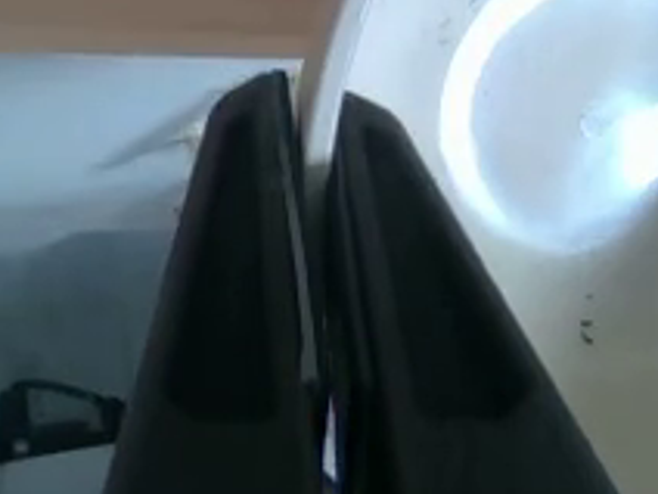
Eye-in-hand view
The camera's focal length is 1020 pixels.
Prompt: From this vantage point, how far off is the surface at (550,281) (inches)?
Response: 7.9 in

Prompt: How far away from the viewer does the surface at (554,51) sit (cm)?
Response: 18.9 cm

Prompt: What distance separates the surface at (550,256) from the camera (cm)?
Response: 20.0 cm

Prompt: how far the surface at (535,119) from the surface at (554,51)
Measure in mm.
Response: 13 mm

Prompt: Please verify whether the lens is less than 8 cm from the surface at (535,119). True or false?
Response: False

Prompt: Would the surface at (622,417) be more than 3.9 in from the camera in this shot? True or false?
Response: True

